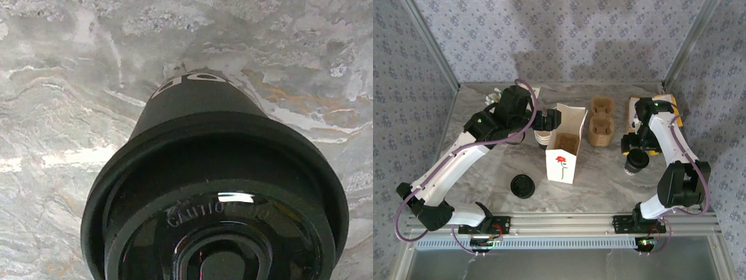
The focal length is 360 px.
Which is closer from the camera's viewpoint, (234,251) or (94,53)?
(234,251)

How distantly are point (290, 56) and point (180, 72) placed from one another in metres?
0.06

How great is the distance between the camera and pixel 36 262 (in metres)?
0.26

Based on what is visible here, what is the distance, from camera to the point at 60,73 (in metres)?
0.20

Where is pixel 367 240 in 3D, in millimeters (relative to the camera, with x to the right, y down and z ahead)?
(137, 76, 262)

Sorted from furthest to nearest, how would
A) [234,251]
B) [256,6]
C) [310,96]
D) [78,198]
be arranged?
[78,198], [310,96], [256,6], [234,251]

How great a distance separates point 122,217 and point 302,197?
0.153 feet

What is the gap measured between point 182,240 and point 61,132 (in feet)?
0.48

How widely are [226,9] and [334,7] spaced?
0.06m

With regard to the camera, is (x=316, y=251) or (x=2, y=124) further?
(x=2, y=124)

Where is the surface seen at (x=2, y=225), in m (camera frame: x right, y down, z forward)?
(-0.127, 0.059, 0.244)

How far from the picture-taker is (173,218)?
0.306 feet

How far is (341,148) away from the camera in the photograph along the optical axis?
228mm

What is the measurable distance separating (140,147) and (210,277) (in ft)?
0.14

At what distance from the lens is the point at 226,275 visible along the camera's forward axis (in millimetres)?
98

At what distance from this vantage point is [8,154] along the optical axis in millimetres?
222

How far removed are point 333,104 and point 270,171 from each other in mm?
146

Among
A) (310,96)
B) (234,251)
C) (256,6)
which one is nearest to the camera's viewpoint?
(234,251)

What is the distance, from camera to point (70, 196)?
23.6 centimetres

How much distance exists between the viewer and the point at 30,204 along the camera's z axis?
238 mm

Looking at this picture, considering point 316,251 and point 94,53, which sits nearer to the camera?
point 316,251

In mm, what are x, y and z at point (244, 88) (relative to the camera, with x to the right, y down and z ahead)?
(34, -29, 209)

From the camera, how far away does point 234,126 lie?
91mm
